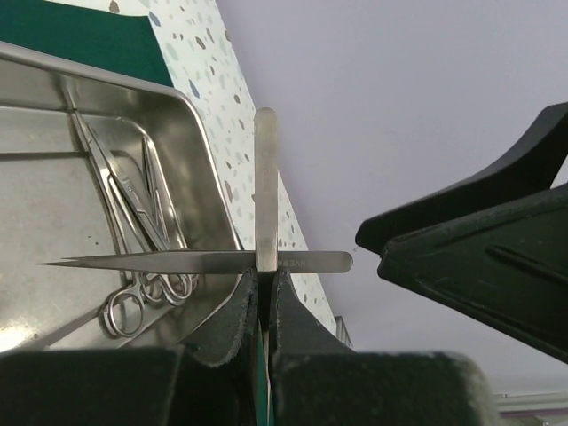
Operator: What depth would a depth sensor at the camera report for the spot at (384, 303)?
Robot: 732 mm
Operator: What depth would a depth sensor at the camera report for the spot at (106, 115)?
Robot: 235 mm
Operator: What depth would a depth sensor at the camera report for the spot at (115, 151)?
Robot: 238 mm
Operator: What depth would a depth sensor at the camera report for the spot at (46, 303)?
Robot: 168 mm
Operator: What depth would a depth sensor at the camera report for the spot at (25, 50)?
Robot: 142 mm
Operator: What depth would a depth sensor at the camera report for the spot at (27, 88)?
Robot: 169 mm
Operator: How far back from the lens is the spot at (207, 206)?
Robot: 281 mm
